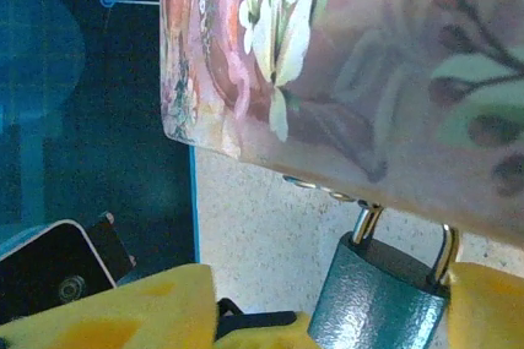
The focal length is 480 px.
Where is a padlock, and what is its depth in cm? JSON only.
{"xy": [383, 314], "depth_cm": 9.2}
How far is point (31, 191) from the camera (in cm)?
57.4
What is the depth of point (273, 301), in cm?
33.6
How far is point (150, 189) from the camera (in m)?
0.632
